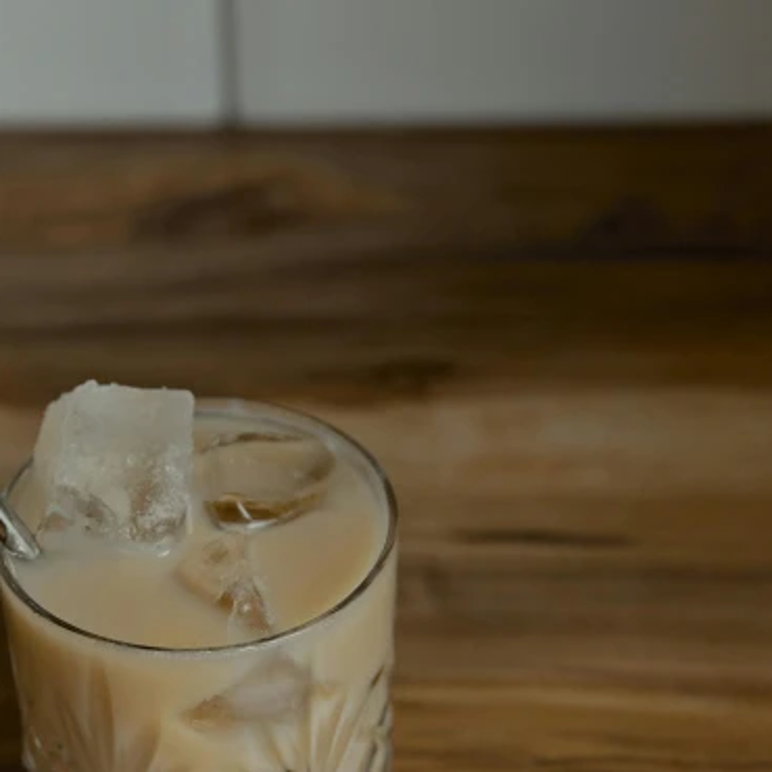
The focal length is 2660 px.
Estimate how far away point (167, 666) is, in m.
0.540
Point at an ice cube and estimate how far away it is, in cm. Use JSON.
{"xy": [117, 464], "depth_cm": 56.7}
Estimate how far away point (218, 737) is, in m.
0.551
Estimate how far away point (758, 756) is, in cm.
63.2
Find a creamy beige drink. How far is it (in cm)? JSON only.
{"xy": [205, 668], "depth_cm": 53.9}
